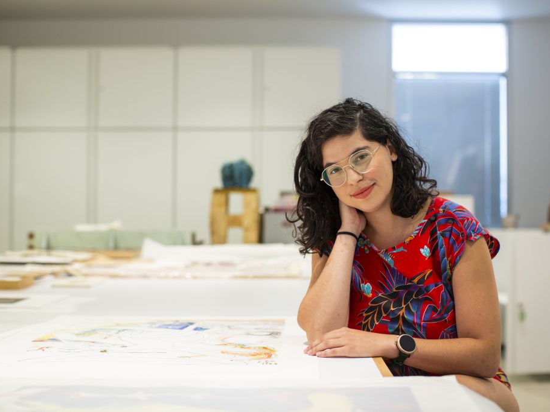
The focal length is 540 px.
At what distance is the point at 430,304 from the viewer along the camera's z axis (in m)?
1.24

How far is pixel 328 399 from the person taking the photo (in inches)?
33.6

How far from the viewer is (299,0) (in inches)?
207

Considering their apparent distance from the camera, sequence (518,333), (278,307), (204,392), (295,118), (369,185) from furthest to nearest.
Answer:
(295,118) > (518,333) > (278,307) > (369,185) > (204,392)

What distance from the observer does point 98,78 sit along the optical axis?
5.22m

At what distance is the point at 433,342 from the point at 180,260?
1.78m

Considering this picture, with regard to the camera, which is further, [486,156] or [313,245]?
[486,156]

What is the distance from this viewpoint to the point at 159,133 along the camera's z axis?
519 cm

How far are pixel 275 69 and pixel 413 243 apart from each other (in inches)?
163

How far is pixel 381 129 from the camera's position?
1.31m

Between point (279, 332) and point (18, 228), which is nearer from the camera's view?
point (279, 332)

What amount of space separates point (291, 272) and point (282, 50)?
3.25 meters

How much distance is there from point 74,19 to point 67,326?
5.21 meters

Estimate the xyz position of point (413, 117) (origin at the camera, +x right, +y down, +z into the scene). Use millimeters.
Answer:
(1526, -975, 5914)

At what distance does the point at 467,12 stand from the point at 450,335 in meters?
5.14

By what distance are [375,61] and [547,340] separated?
11.6 ft

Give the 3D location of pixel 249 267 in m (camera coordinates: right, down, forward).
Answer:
(-0.12, 0.30, 2.59)

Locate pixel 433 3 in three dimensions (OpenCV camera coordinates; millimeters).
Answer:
(1559, -1986, 5281)

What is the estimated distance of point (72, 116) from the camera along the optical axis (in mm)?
5237

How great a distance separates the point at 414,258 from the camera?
127 cm

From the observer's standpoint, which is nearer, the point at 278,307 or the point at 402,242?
the point at 402,242

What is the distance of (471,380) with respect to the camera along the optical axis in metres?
1.09

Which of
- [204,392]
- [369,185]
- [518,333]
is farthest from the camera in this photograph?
[518,333]
